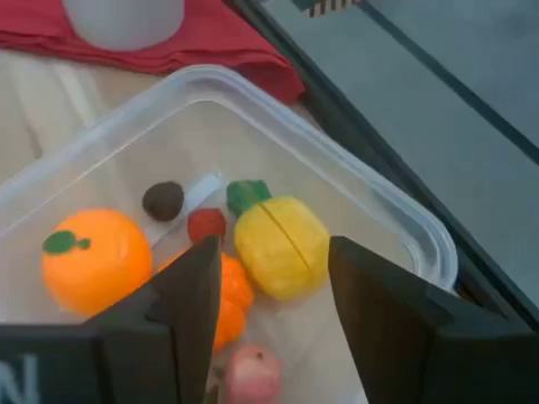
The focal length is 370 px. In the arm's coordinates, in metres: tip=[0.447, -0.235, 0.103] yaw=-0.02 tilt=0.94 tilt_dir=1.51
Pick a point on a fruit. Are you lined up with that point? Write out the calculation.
Fruit: pixel (96, 248)
Spot straight below the gripper: (247, 341)
Gap right in the picture ≈ -0.074 m
Gap up in the picture ≈ 0.029 m
Picture right, in the arm's axes = (cos(yaw), sin(yaw)) = (cos(-0.02), sin(-0.02)) = (1.000, -0.020)
Picture up, in the arm's axes = (-sin(yaw), cos(yaw)) = (0.020, 1.000)
Move = gap right * picture right + gap up * picture up = -0.074 * (1.000, -0.020) + 0.029 * (0.020, 1.000) = (-0.073, 0.030) m
Goal = tip + move = (0.447, -0.235) + (-0.073, 0.030) = (0.374, -0.205) m
Distance to move = sqrt((-0.073)^2 + 0.030^2) = 0.079 m
Lined up (within 0.02 m)? 0.079 >= 0.02, so no
